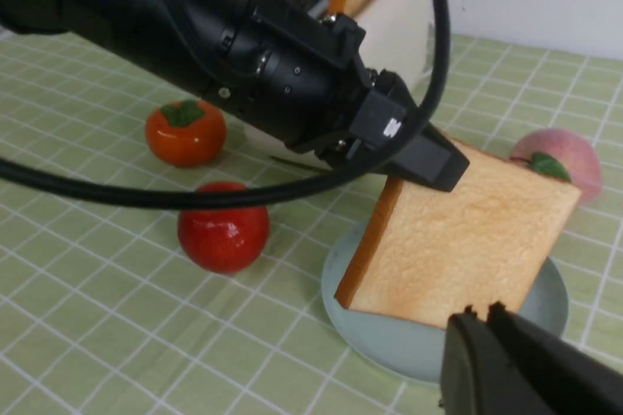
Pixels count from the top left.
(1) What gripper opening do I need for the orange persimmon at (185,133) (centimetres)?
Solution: 8.9 centimetres
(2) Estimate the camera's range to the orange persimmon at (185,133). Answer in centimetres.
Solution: 57.1 centimetres
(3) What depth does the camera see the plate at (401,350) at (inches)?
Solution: 16.0 inches
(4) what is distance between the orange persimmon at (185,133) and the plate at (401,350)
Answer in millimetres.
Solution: 317 millimetres
